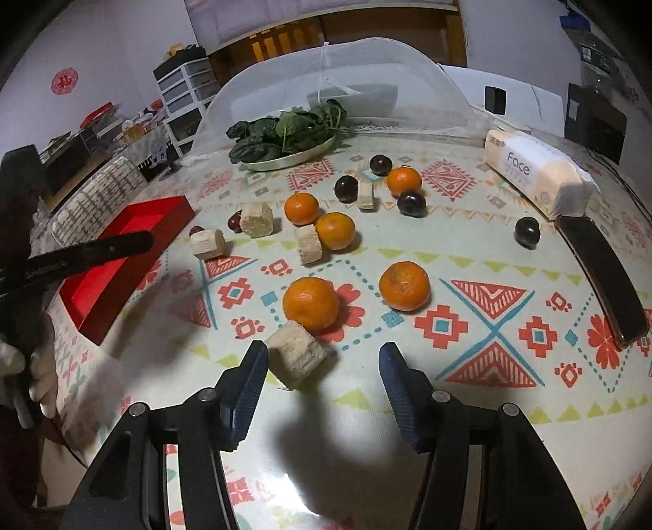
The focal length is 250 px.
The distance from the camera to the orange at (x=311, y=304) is 6 in.
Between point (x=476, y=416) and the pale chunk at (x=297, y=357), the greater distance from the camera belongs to the pale chunk at (x=297, y=357).
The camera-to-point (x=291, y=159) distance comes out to 14 in.
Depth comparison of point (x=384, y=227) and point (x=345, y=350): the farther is point (x=384, y=227).
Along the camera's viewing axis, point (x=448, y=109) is 12 in out.
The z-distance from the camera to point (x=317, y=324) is 6 in.
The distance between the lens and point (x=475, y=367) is 5 in.
